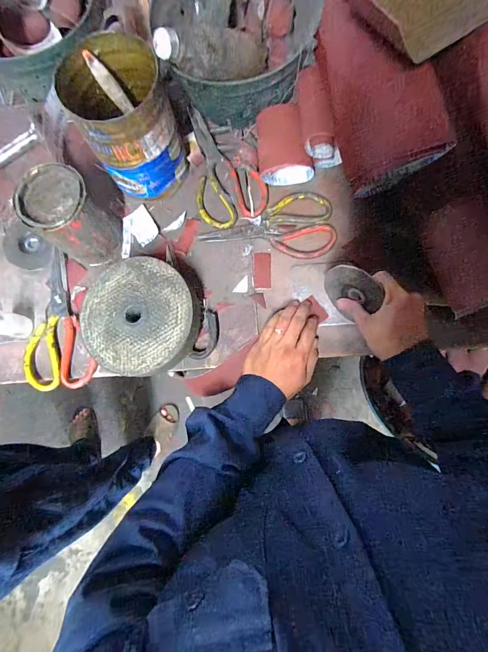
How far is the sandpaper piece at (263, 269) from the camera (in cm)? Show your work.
Opposite edges: (261, 252), (262, 290)
Physical span across the view ≈ 6.0 cm
Span in the image = √((262 − 261)² + (290 − 252)²) = 38 px
Focal length ≈ 330 px
Depth = focal length × physical span ÷ span in the image = 330 × 6.0 ÷ 38 = 52.1 cm
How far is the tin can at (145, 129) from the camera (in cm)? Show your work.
Opposite edges: (81, 41), (178, 187)
Physical span across the view ≈ 24.7 cm
Span in the image = √((178 − 81)² + (187 − 41)²) = 175 px
Depth = focal length × physical span ÷ span in the image = 330 × 24.7 ÷ 175 = 46.6 cm
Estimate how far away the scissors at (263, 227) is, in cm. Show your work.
Opposite edges: (201, 233), (321, 255)
Physical span across the view ≈ 19.1 cm
Span in the image = √((321 − 201)² + (255 − 233)²) = 122 px
Depth = focal length × physical span ÷ span in the image = 330 × 19.1 ÷ 122 = 51.7 cm
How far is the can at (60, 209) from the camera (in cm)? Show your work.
Opposite edges: (20, 181), (120, 256)
Physical span across the view ≈ 17.9 cm
Span in the image = √((120 − 20)² + (256 − 181)²) = 125 px
Depth = focal length × physical span ÷ span in the image = 330 × 17.9 ÷ 125 = 47.3 cm
